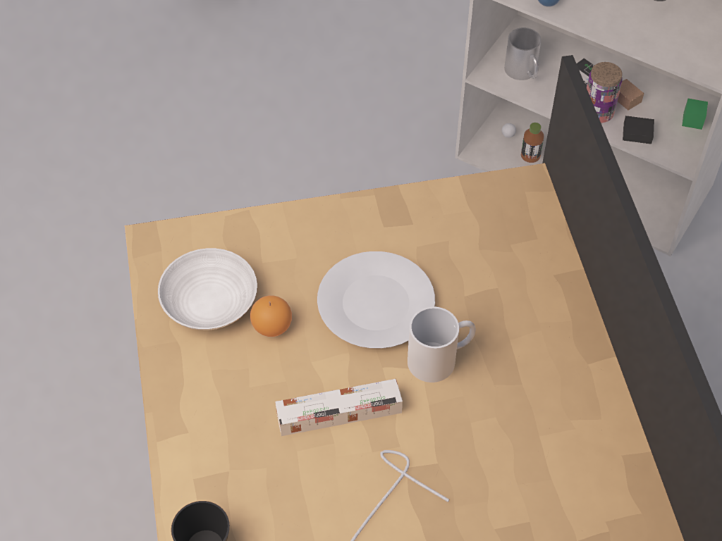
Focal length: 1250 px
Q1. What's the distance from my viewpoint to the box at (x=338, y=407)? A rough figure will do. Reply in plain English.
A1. 2.0 metres, roughly.

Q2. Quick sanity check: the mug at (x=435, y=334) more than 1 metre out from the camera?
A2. yep

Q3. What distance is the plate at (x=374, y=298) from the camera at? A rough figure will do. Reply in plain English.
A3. About 2.2 metres.

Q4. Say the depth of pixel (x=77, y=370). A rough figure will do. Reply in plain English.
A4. The camera is 3.0 metres from pixel (x=77, y=370).

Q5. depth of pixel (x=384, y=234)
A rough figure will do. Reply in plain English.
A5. I'd say 2.3 metres.

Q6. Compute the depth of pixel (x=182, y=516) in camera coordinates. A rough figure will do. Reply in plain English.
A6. I'd estimate 1.9 metres.

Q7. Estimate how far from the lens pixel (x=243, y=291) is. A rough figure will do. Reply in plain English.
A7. Depth: 2.2 metres.

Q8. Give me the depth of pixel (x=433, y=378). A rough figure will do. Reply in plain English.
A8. Its depth is about 2.1 metres.

